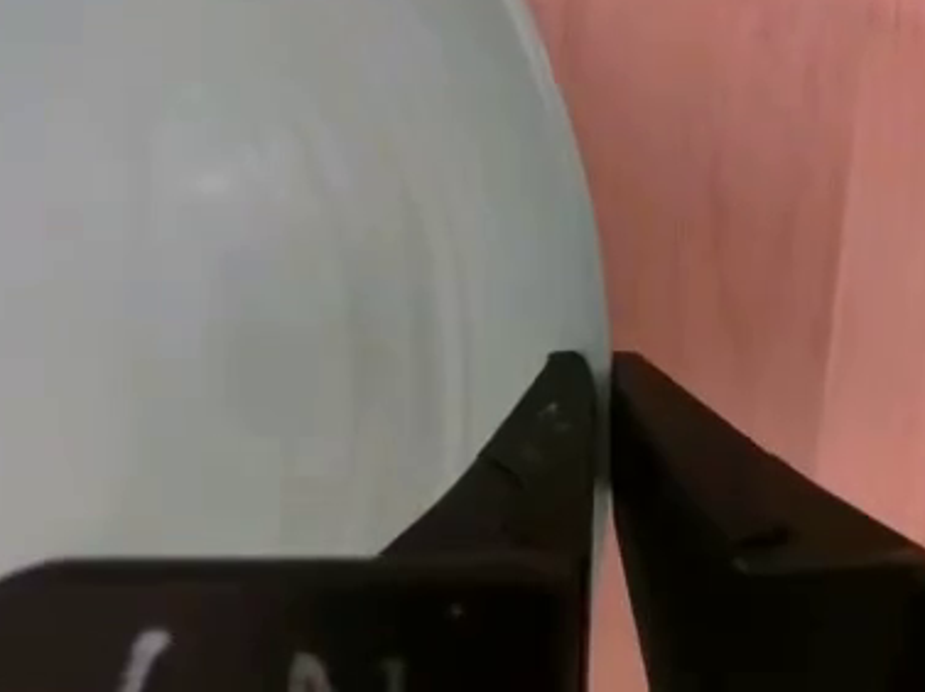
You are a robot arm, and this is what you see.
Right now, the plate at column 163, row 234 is 8 cm from the gripper tips.
